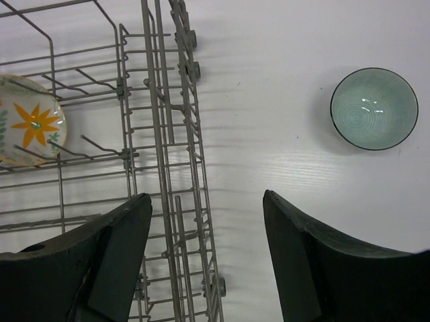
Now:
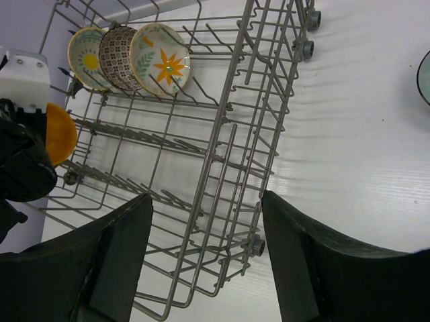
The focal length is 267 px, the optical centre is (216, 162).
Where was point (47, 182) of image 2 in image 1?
moved
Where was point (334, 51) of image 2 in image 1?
[257, 62]
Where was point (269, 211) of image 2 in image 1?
on the gripper
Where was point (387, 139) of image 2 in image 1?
[300, 155]
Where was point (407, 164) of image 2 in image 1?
[315, 179]
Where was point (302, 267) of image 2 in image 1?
on the gripper
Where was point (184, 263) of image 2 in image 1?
hidden
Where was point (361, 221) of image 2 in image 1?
hidden
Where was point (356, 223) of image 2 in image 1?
hidden
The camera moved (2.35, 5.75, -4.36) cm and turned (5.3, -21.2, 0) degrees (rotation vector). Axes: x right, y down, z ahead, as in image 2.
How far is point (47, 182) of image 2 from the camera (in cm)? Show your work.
Match in image 1: it moved, so can't triangulate
Depth ≈ 30.5 cm
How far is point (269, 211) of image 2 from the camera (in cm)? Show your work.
Match in image 1: it moves with the camera, so can't triangulate
Depth ≈ 13.2 cm
